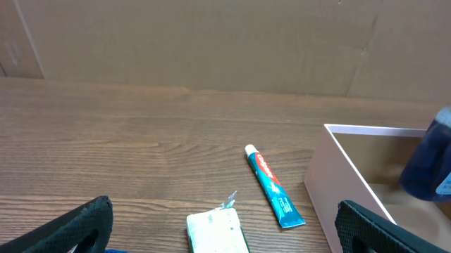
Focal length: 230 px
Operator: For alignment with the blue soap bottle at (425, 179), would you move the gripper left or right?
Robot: Right!
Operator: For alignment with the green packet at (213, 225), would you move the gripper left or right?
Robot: Left!
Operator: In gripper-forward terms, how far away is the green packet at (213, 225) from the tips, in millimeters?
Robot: 99 mm or so.
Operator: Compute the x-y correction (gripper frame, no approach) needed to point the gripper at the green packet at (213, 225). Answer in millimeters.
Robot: The gripper should go 12 mm left and 127 mm down.
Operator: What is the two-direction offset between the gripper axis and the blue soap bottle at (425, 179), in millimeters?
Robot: You'd move 220 mm right and 90 mm down.
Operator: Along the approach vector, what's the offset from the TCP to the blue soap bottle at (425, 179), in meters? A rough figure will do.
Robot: Close to 0.13 m.
